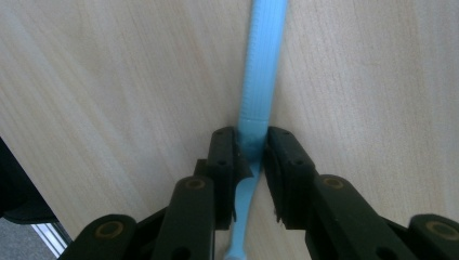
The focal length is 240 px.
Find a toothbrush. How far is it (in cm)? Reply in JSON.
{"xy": [265, 80], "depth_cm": 8.5}
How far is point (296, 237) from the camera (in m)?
0.128
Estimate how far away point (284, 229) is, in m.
0.127
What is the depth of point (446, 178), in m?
0.113
